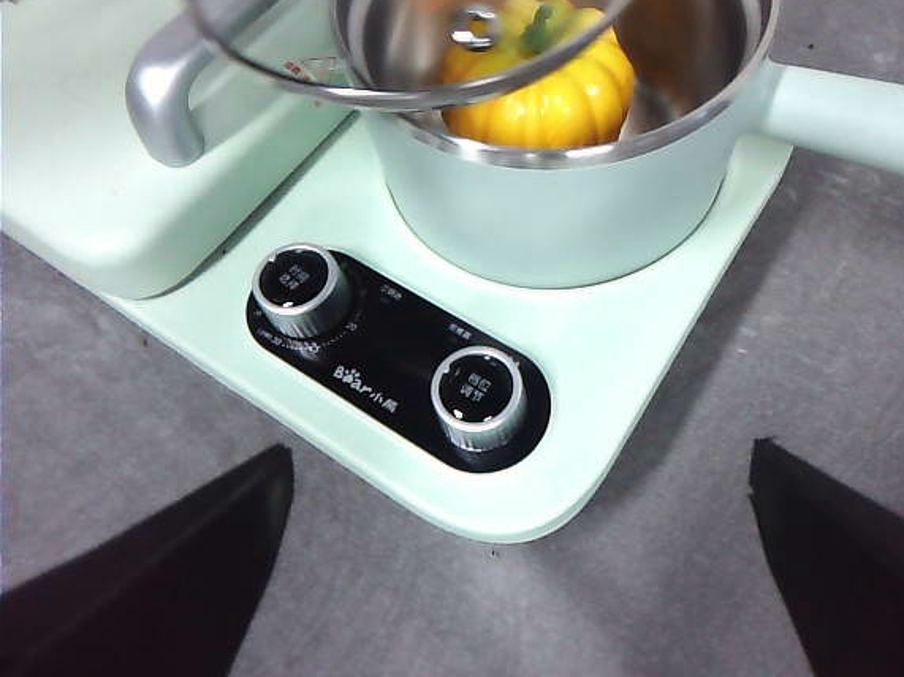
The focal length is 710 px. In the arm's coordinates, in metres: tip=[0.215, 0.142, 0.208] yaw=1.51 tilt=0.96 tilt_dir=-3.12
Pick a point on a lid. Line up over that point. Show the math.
Lid: pixel (455, 11)
Going straight down, the gripper lands at: (570, 638)
Error right in the image ≈ -0.037 m
Error up in the image ≈ 0.226 m
Image right, in the arm's axes = (cos(yaw), sin(yaw)) = (cos(1.51), sin(1.51)) = (0.061, 0.998)
Image up, in the arm's axes = (-sin(yaw), cos(yaw)) = (-0.998, 0.061)
Move = error right × image right + error up × image up = -0.037 × (0.061, 0.998) + 0.226 × (-0.998, 0.061) = (-0.228, -0.023) m
Target = tip + move = (0.215, 0.142) + (-0.228, -0.023) = (-0.013, 0.119) m
Distance to move = √((-0.228)² + (-0.023)²) = 0.229 m
Lined up already (within 0.02 m)? 0.229 ≥ 0.02, so no
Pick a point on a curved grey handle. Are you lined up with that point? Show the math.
Curved grey handle: pixel (167, 67)
Going straight down, the gripper lands at: (570, 638)
Error right in the image ≈ -0.139 m
Error up in the image ≈ 0.174 m
Image right, in the arm's axes = (cos(yaw), sin(yaw)) = (cos(1.51), sin(1.51)) = (0.061, 0.998)
Image up, in the arm's axes = (-sin(yaw), cos(yaw)) = (-0.998, 0.061)
Move = error right × image right + error up × image up = -0.139 × (0.061, 0.998) + 0.174 × (-0.998, 0.061) = (-0.182, -0.128) m
Target = tip + move = (0.215, 0.142) + (-0.182, -0.128) = (0.033, 0.014) m
Distance to move = √((-0.182)² + (-0.128)²) = 0.223 m
Lined up (within 0.02 m)? 0.223 ≥ 0.02, so no
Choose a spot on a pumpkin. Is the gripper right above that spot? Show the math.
Pumpkin: pixel (575, 106)
Going straight down, the gripper lands at: (570, 638)
Error right in the image ≈ 0.012 m
Error up in the image ≈ 0.169 m
Image right, in the arm's axes = (cos(yaw), sin(yaw)) = (cos(1.51), sin(1.51)) = (0.061, 0.998)
Image up, in the arm's axes = (-sin(yaw), cos(yaw)) = (-0.998, 0.061)
Move = error right × image right + error up × image up = 0.012 × (0.061, 0.998) + 0.169 × (-0.998, 0.061) = (-0.168, 0.022) m
Target = tip + move = (0.215, 0.142) + (-0.168, 0.022) = (0.047, 0.164) m
Distance to move = √((-0.168)² + 0.022²) = 0.169 m
Lined up (within 0.02 m)? 0.169 ≥ 0.02, so no
